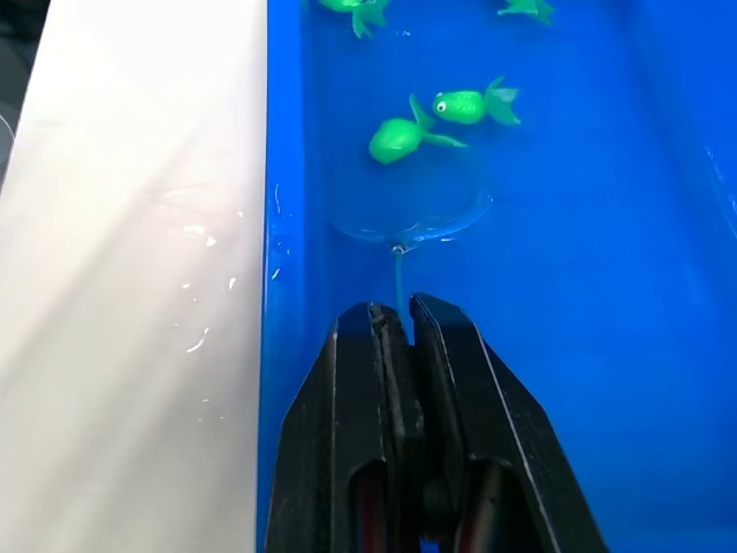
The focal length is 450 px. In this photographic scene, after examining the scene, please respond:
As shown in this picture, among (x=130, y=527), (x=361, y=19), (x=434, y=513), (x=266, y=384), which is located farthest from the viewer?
(x=361, y=19)

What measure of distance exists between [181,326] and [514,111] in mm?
170

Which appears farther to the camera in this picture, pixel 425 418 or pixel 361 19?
pixel 361 19

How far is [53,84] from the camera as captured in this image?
0.744 ft

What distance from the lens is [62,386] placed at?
17.0 centimetres

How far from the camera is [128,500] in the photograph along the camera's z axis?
0.157 metres

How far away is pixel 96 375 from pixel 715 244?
255 mm

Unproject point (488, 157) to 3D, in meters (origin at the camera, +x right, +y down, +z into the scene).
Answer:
(0.051, -0.050, 0.192)

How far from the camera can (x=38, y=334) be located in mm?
179

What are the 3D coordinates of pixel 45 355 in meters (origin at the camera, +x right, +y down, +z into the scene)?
(-0.127, 0.032, 0.175)

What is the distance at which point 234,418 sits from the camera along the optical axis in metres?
0.169

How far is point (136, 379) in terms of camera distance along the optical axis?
0.567ft

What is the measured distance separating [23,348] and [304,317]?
5.79 inches

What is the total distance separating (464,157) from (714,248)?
109 mm

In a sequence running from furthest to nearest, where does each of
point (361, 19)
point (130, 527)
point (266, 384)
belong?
point (361, 19) > point (130, 527) > point (266, 384)

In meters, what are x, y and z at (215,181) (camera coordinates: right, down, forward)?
(-0.070, -0.042, 0.206)

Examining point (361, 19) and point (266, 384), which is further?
point (361, 19)

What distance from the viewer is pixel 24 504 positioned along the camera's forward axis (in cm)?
15.5

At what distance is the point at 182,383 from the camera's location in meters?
0.174

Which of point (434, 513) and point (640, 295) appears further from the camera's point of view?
point (640, 295)

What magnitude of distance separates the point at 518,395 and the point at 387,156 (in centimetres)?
13.4

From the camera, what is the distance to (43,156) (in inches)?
8.31
